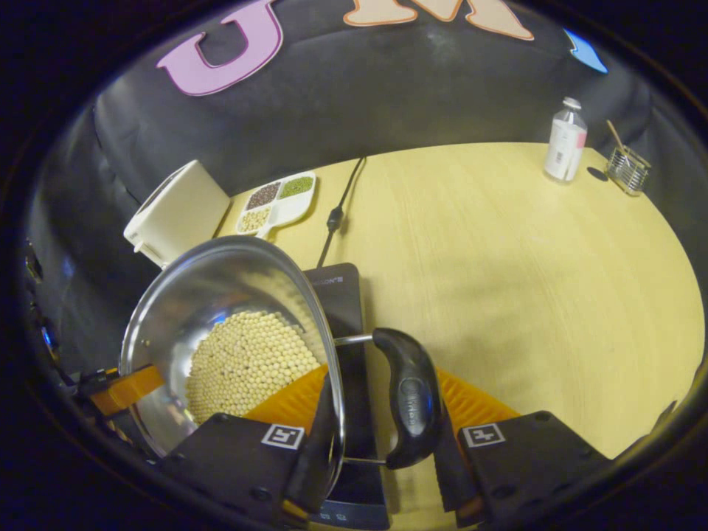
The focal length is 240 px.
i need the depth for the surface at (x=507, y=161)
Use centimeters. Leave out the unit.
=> 34.4
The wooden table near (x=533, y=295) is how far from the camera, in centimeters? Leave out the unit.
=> 20.5
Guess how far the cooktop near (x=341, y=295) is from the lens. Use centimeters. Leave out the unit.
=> 21.2
